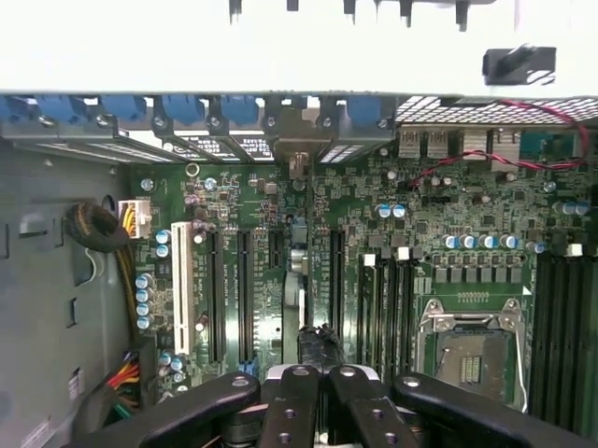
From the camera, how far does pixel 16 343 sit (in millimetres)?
151

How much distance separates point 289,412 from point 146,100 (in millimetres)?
111

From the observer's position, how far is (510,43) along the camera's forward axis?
9.5 centimetres

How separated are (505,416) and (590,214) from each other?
0.232m

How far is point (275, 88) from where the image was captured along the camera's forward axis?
0.306 feet

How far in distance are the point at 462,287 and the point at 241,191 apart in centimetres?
16.5

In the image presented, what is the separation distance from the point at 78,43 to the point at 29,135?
0.061 m

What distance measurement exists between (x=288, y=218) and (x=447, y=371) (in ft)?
0.505

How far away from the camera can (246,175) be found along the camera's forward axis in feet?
0.795

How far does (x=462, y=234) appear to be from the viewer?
24.9cm

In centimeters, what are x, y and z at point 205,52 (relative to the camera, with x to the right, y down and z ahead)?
(-2.3, -4.4, 9.2)

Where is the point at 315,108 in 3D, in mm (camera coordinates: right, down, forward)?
(6, -44, 134)

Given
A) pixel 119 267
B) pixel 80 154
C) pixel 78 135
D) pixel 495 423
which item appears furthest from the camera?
pixel 119 267

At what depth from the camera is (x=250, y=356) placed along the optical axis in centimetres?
25.2

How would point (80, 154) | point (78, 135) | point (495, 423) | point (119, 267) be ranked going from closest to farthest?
point (495, 423), point (78, 135), point (80, 154), point (119, 267)

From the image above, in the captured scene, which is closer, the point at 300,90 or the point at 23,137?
the point at 300,90

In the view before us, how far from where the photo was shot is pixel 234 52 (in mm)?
92

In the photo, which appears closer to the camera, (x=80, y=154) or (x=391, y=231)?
(x=80, y=154)

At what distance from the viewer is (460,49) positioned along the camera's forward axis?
0.094 meters

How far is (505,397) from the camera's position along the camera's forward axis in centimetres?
25.8

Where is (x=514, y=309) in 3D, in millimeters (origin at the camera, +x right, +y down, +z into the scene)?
(151, 57, 254)

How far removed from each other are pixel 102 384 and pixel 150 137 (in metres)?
0.142
